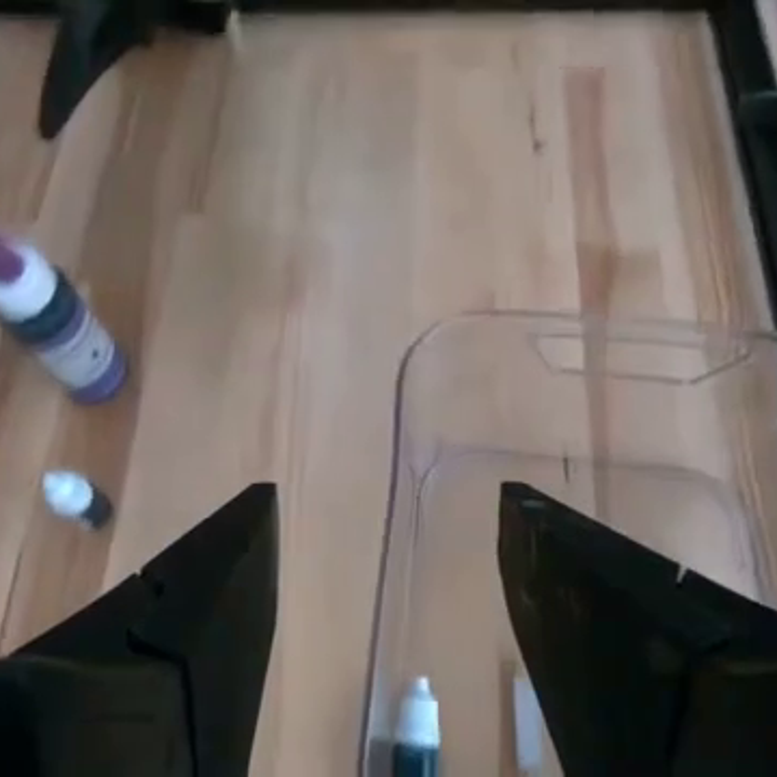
Operator: For the purple-labelled bottle at pixel column 26, row 290 to come late in a sideways sweep across the picture, which side should the sweep start on, right or left?
1: right 2: left
Robot: 1: right
Operator: In normalised coordinates running from -1 at the left edge to +1 at the right edge, is the purple-labelled bottle at pixel column 26, row 290's horizontal coordinate positive or negative?
1: positive 2: negative
Robot: 2: negative
